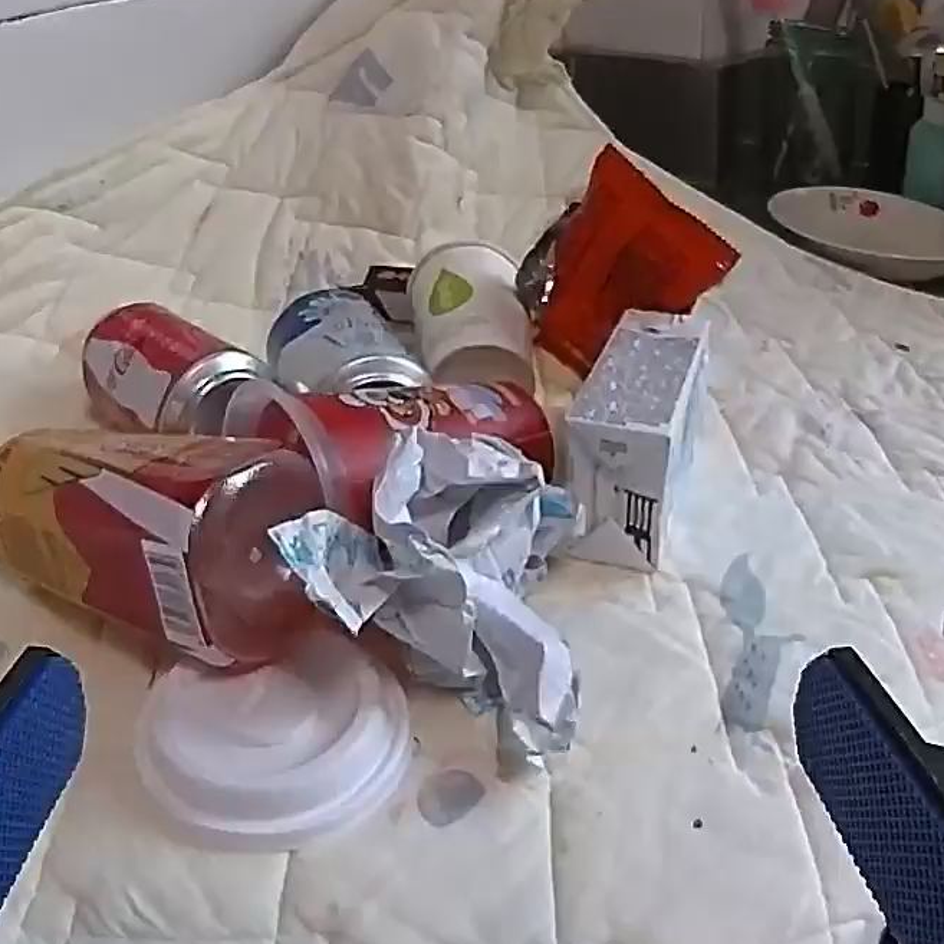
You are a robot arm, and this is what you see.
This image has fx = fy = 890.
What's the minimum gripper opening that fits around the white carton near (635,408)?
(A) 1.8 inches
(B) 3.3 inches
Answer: (A) 1.8 inches
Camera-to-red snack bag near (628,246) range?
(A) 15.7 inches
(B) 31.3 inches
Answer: (A) 15.7 inches
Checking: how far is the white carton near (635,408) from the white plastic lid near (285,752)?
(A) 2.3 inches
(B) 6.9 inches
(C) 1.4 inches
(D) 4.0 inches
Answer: (B) 6.9 inches
